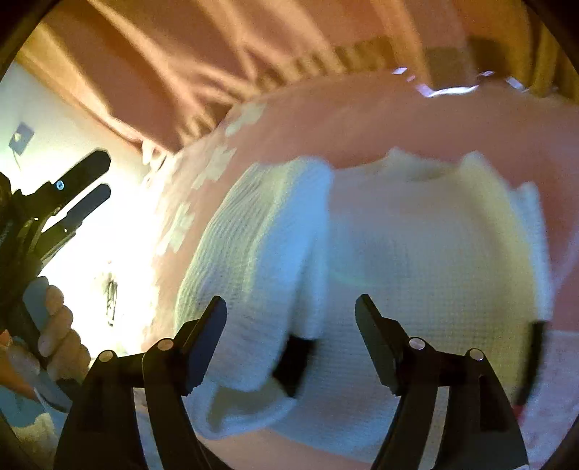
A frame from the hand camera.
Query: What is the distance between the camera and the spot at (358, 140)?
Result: Roughly 25.8 centimeters
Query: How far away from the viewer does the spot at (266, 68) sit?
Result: Roughly 34.6 centimeters
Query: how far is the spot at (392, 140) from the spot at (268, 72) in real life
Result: Roughly 30.5 centimeters
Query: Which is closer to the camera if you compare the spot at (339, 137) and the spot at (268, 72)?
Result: The spot at (339, 137)
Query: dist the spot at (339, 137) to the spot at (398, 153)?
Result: Roughly 9.2 centimeters
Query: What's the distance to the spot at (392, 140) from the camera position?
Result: Roughly 23.2 centimeters
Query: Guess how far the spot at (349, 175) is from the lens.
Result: Roughly 24.0 centimeters
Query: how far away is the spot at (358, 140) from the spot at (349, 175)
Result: Roughly 6.3 centimeters
